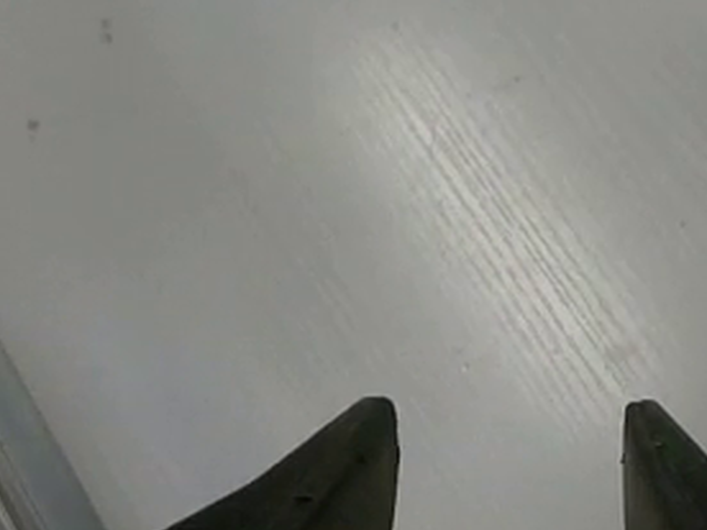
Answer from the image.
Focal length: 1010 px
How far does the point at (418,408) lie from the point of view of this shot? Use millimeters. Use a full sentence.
The estimated depth of the point at (418,408) from the camera is 306 millimeters.
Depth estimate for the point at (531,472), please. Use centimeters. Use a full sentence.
The z-distance from the camera to the point at (531,472) is 29.2 centimeters.
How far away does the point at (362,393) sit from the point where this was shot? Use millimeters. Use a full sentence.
Along the camera's viewing axis, the point at (362,393) is 312 millimeters out.
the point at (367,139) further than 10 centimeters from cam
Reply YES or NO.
YES
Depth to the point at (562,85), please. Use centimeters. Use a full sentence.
The estimated depth of the point at (562,85) from the camera is 31.9 centimeters.
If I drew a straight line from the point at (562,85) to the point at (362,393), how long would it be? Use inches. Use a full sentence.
The straight-line distance between the point at (562,85) and the point at (362,393) is 4.6 inches.
